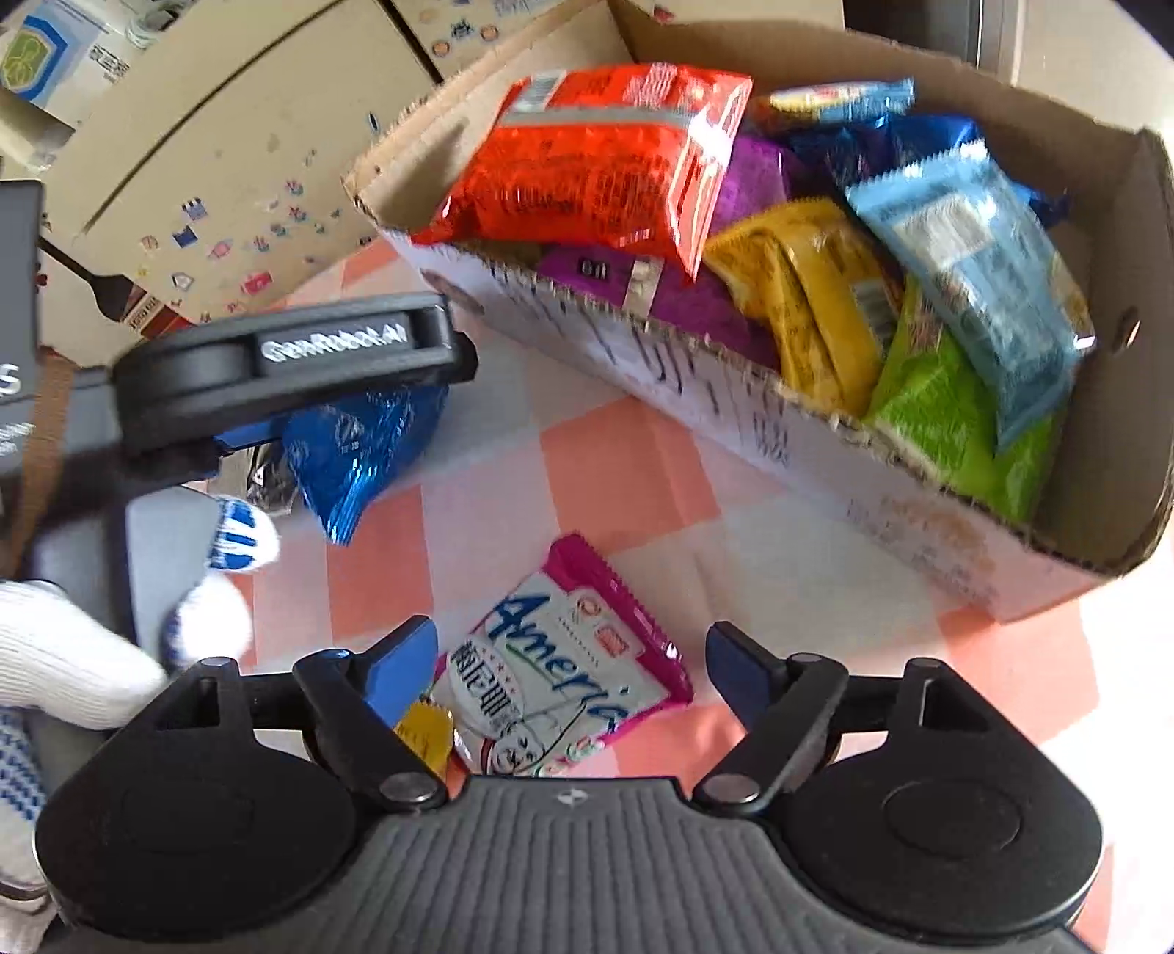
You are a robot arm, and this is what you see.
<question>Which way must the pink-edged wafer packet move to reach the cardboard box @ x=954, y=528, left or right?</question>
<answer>right</answer>
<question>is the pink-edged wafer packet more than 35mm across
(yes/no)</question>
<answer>yes</answer>
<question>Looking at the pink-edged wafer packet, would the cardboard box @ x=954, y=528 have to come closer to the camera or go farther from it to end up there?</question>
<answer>farther</answer>
